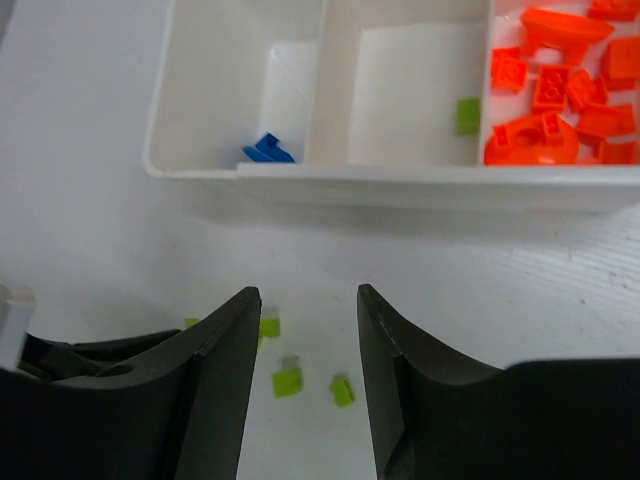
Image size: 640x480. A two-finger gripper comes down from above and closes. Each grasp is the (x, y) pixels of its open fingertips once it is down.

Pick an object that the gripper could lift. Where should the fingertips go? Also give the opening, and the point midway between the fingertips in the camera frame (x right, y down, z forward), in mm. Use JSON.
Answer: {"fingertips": [[267, 384], [314, 377]], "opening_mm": 36, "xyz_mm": [-21, 92, 261]}

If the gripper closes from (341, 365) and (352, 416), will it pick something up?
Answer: Yes

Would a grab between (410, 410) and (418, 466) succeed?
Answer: No

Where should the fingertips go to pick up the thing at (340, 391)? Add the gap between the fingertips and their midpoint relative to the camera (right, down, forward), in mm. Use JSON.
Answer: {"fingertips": [[322, 399], [366, 383]], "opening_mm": 32, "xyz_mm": [14, 94, 249]}

